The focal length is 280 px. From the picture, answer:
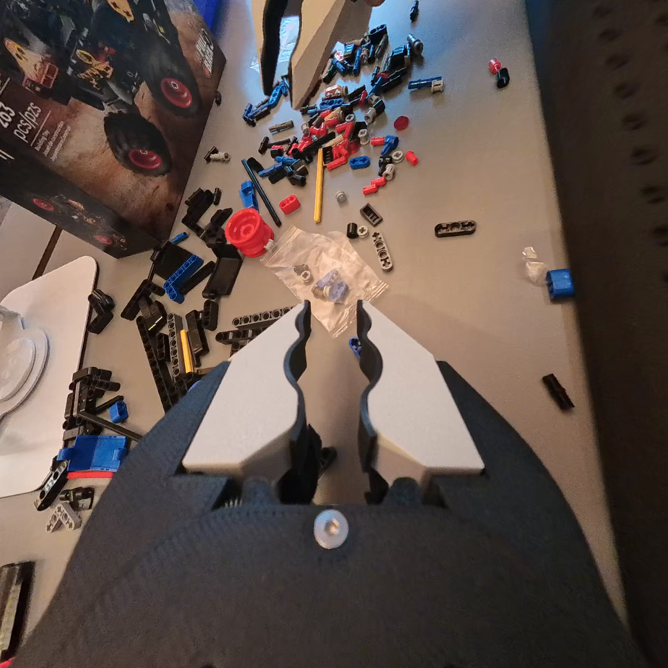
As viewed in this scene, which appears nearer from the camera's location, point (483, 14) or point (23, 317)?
point (483, 14)

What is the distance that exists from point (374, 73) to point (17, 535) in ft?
1.511

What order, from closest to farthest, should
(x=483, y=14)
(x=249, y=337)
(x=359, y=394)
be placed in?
(x=359, y=394) → (x=249, y=337) → (x=483, y=14)

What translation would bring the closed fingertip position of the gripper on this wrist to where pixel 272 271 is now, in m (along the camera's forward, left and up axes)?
(0.055, 0.046, 0.031)

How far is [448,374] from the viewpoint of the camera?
0.088m

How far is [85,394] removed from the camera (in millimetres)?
226

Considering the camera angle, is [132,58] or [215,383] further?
[132,58]

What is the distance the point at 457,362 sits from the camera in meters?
0.148

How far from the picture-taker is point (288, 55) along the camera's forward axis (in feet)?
0.972

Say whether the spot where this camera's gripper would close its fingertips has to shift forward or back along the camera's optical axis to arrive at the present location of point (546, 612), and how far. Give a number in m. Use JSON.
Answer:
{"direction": "back", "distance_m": 0.111}

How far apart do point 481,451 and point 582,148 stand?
0.571ft

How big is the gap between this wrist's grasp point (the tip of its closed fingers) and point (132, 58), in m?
0.283

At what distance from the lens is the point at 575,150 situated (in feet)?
0.484

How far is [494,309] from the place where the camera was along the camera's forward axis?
0.492 feet

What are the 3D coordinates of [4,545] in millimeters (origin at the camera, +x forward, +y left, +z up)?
(217, 255, -163)

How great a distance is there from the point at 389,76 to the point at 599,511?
0.304 m

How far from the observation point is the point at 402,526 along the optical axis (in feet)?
0.162

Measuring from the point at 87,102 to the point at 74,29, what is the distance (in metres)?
0.046

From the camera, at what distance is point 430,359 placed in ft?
0.310

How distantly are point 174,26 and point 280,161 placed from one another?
0.183 meters

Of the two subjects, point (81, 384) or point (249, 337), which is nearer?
point (249, 337)

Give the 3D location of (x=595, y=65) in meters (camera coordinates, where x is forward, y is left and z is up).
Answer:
(0.152, -0.142, 0.146)

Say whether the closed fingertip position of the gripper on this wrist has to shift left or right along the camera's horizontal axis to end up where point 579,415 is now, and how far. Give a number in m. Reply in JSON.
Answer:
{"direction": "right", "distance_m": 0.109}

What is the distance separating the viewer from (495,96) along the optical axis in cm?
19.1

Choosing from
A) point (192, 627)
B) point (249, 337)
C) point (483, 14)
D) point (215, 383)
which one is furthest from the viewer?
point (483, 14)

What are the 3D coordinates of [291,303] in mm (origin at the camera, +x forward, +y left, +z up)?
(196, 30, 21)

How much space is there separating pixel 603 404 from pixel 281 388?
0.134 m
